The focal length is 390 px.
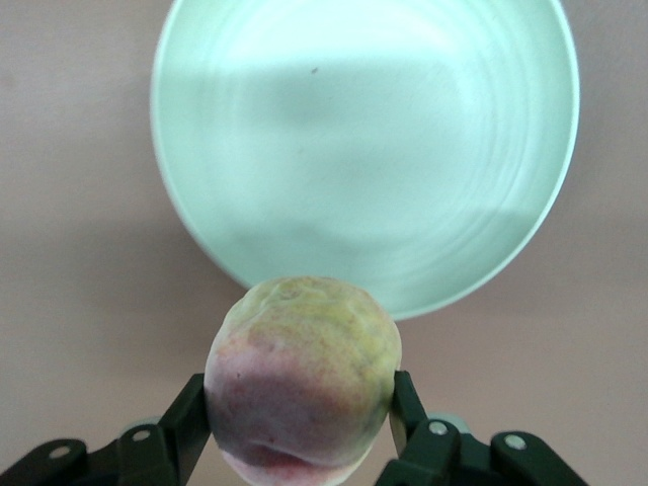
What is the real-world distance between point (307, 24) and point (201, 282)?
0.612 ft

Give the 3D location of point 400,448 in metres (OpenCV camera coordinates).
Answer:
(0.024, 0.066, 0.127)

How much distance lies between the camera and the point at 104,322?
32.3cm

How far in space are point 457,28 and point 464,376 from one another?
0.740ft

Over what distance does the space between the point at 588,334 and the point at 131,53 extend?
0.34 m

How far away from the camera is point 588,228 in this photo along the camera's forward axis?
227mm

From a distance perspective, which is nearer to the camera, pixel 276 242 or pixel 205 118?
pixel 205 118

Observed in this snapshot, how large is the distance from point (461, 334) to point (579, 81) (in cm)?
16.7

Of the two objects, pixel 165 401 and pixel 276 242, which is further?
pixel 165 401

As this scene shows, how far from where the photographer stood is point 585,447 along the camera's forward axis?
291 mm

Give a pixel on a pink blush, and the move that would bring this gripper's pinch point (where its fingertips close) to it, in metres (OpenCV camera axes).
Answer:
(302, 381), offset (0.003, -0.017, -0.042)

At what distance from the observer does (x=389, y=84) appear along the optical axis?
211mm

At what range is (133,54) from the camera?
0.23 m

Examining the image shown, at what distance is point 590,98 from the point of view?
201 millimetres

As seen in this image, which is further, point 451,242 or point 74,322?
point 74,322

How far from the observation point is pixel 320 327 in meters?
0.13

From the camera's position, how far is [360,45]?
206 mm

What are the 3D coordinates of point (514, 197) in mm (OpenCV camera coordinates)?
(103, -26, 213)
